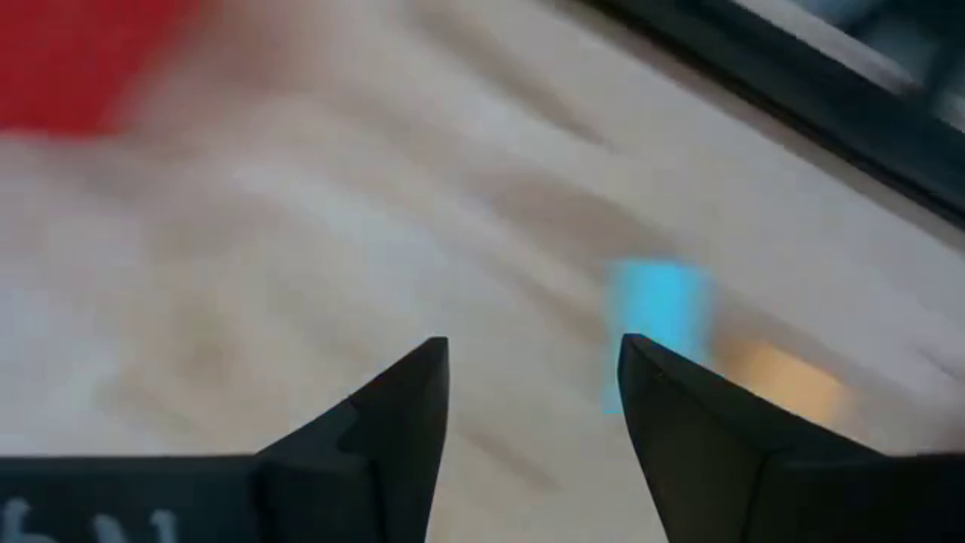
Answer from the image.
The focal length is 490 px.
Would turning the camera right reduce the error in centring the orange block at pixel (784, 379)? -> yes
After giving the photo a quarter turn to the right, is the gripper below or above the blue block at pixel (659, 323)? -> above
